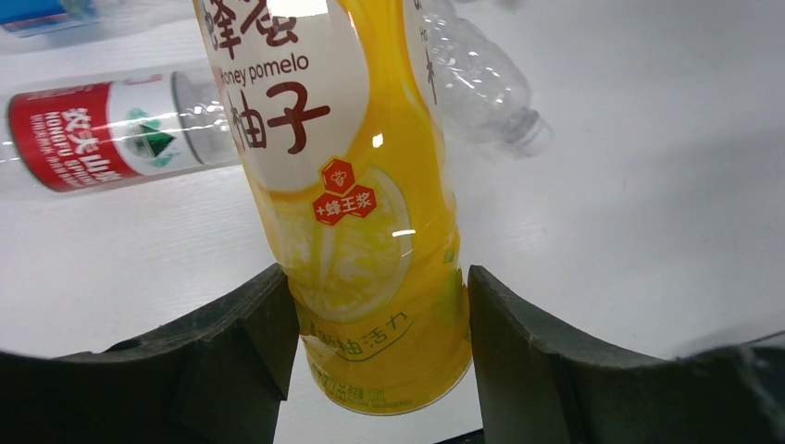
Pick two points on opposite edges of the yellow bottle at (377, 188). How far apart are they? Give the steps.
Real size: about 4.9 cm
Opposite edges: (261, 215), (443, 173)
Size in pixels = sqrt((443 - 261)^2 + (215 - 173)^2) = 187 px
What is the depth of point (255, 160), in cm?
9.5
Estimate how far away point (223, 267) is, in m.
0.32
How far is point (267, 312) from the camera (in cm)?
10.7
